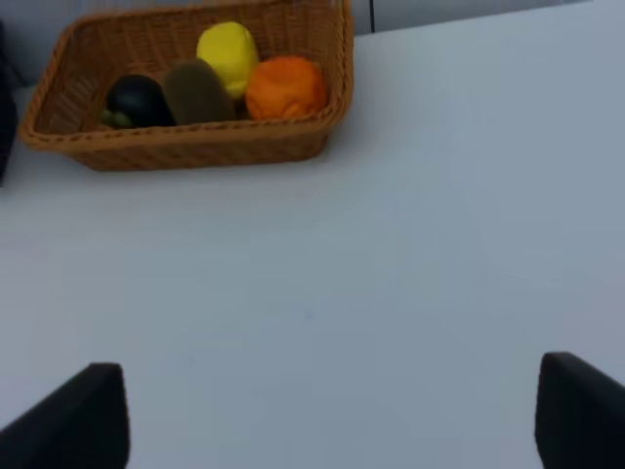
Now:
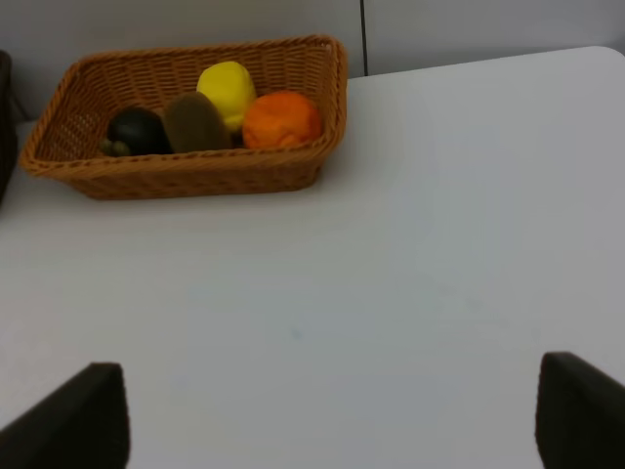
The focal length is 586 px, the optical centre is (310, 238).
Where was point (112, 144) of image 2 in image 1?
[113, 115]
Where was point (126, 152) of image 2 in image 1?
[127, 124]
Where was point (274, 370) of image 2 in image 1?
[284, 348]
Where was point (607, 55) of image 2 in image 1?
out of view
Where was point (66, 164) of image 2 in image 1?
[67, 138]
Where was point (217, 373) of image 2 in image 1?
[227, 351]
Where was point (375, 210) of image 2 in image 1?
[383, 180]
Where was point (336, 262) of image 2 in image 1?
[344, 236]
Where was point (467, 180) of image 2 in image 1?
[478, 147]
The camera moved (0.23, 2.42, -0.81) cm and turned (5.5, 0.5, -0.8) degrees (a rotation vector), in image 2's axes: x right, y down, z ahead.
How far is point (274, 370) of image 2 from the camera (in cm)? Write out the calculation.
In image 1: (284, 348)
Lens distortion: small
With the camera's turn undone = (284, 348) rotated by (-5.5, -0.5, 0.8) degrees = (276, 407)
Disparity in y = 407 − 370 = 37 px
Pixels from centre = 407 − 238 = 169 px
Depth = (focal length × move down − pixels from centre × move ahead) / disparity = (586 × 2.42 − 169 × (-0.81)) / 37 = (1418.12 − (-136.89)) / 37 = 1555.01 / 37 = 42.0 cm
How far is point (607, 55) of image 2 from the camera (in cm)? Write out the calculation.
In image 1: out of view, so can't triangulate
Depth ≈ 61.6 cm
